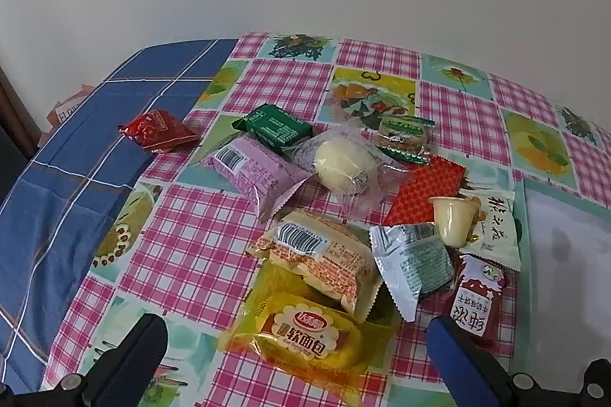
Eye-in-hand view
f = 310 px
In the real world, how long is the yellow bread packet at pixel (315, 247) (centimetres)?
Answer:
9.1 centimetres.
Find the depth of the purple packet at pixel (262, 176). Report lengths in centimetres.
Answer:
26.1 centimetres.
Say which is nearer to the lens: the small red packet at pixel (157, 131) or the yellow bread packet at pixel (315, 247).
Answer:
The yellow bread packet.
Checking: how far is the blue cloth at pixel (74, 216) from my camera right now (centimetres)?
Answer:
30.0 centimetres.
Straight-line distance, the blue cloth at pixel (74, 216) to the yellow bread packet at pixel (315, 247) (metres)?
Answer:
0.296 metres.
